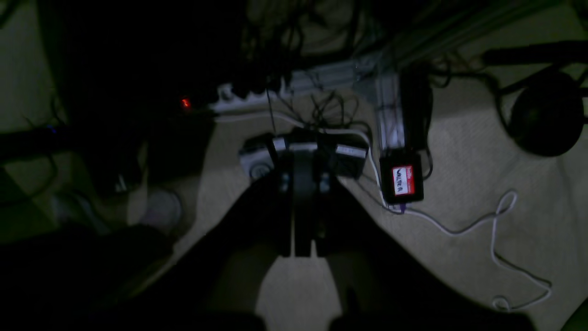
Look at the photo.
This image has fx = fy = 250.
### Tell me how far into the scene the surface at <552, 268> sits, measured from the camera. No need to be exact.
0.38 m from the camera.

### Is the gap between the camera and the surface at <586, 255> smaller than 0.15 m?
nope

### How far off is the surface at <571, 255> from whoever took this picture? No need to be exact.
It's 0.37 m away.

